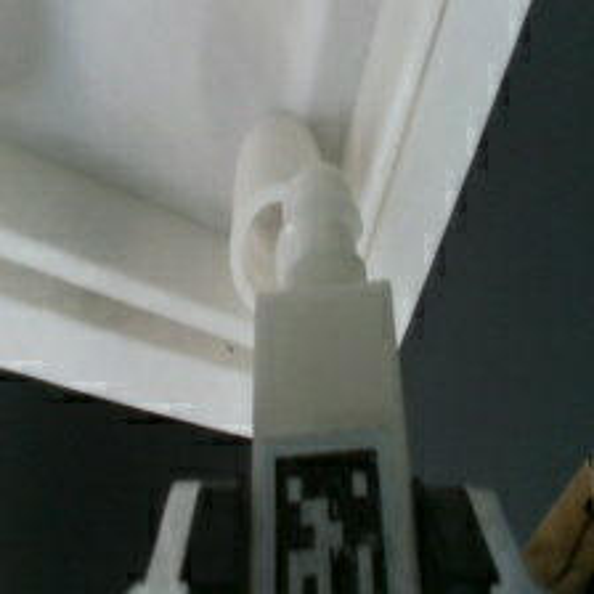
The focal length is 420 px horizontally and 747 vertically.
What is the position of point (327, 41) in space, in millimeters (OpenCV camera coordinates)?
(9, -46, 138)

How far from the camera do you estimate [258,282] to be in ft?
0.483

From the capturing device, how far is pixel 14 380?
0.635 ft

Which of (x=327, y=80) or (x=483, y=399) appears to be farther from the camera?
(x=483, y=399)

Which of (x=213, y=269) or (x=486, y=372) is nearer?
(x=213, y=269)

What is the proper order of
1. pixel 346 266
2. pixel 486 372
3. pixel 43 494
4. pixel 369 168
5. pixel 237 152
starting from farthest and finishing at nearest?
1. pixel 43 494
2. pixel 486 372
3. pixel 237 152
4. pixel 369 168
5. pixel 346 266

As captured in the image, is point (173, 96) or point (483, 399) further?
point (483, 399)

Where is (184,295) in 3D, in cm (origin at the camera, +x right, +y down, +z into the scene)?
(-4.1, 0.1, 14.6)

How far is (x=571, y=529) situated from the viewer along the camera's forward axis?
4.569 ft

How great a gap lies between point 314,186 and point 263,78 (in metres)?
0.056

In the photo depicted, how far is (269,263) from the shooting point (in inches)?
6.07

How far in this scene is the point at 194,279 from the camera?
0.151 m

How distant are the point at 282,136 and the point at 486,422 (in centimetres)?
14.5

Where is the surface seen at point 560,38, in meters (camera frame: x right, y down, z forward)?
(0.088, -0.049, 0.142)

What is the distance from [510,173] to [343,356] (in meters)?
0.116

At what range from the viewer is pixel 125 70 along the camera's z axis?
0.139 metres

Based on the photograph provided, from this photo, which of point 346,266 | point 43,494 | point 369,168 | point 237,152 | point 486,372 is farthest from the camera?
point 43,494

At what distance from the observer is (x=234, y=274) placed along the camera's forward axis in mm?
140

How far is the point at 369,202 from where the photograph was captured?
13.0cm

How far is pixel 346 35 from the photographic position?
0.137 m

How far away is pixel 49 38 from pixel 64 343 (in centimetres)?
5.7

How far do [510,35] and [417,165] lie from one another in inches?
1.18
